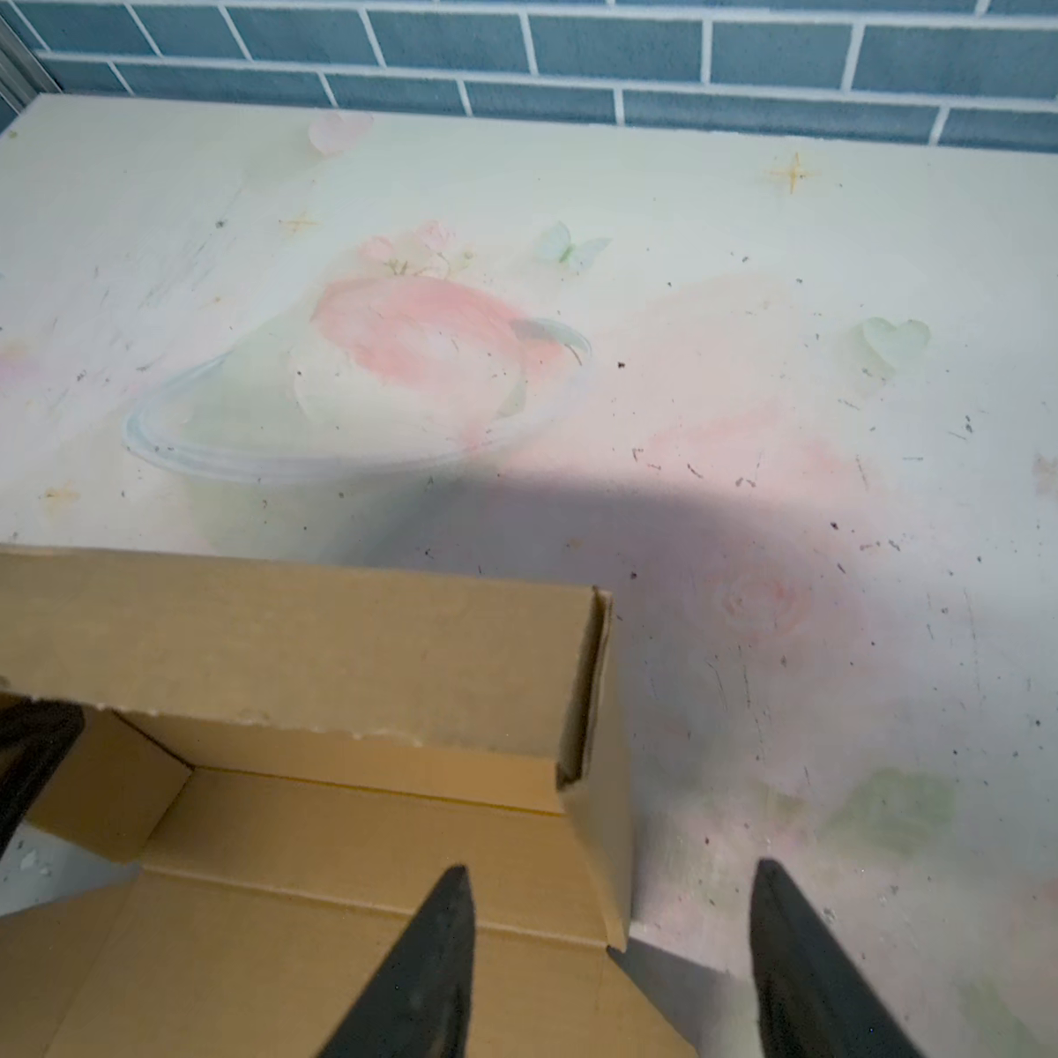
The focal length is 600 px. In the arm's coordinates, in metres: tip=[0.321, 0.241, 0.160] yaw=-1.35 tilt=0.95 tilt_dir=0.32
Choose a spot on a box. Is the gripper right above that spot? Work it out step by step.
Box: pixel (345, 729)
Spot straight below the gripper: (649, 886)
Gap right in the picture ≈ -0.052 m
Gap up in the picture ≈ 0.027 m
Picture right, in the arm's axes = (cos(yaw), sin(yaw)) = (cos(-1.35), sin(-1.35)) = (0.219, -0.976)
Picture up, in the arm's axes = (-sin(yaw), cos(yaw)) = (0.976, 0.219)
Move = gap right · picture right + gap up · picture up = -0.052 · (0.219, -0.976) + 0.027 · (0.976, 0.219) = (0.015, 0.057) m
Target = tip + move = (0.321, 0.241) + (0.015, 0.057) = (0.336, 0.298) m
Distance to move = √(0.015² + 0.057²) = 0.059 m
Lined up (within 0.02 m)? 0.059 ≥ 0.02, so no
